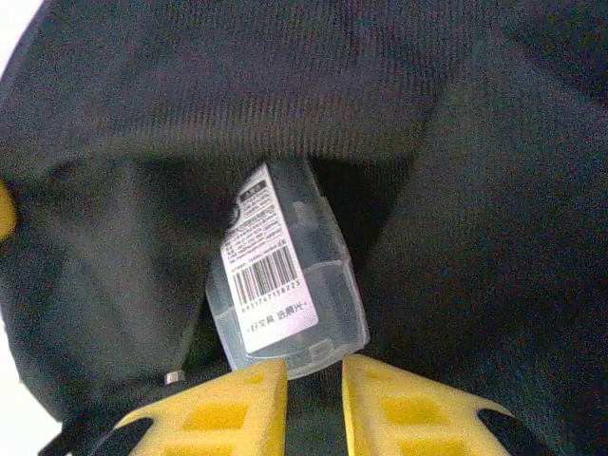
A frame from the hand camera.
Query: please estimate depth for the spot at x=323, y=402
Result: 0.103 meters
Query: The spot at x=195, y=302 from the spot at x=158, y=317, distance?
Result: 0.011 meters
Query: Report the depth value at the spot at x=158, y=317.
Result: 0.106 meters
